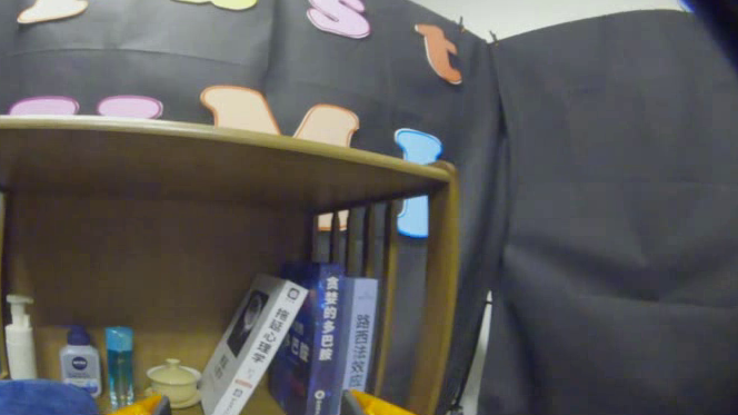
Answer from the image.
Relative to the camera, the white pump bottle at <20, 339> sits at a depth of 11.6 in.
Compared with the wood shelf at <160, 155>, the small cream bowl at <173, 383> is farther from the lens by 3.6 in.
The blue cloth at <12, 414> sits 6.7 in from the camera.
When point <36, 315> and point <381, 106> are compared by camera distance, the farther is point <381, 106>.
Straight-line distance, the wood shelf at <160, 155> to the white pump bottle at <20, 339>: 15.1 in.
In this image, the depth of the blue bottle at <119, 366> is roughly 14.6 in.
By my estimate, point <377, 118> is 34.8 in from the camera.
